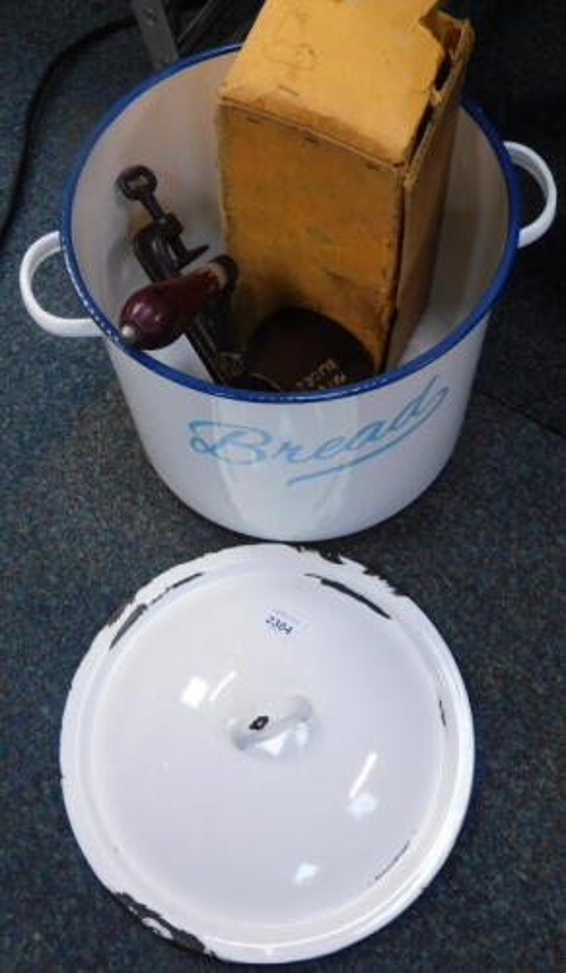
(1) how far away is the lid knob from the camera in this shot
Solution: 1.180 m
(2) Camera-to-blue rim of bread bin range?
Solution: 1.048 m
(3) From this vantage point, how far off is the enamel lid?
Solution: 1.187 m
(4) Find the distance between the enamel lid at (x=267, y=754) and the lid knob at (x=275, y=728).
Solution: 0.022 m
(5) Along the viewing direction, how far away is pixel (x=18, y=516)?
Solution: 1.344 m
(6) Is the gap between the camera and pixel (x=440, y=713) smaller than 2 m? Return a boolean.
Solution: true
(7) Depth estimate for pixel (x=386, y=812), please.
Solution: 1.170 m
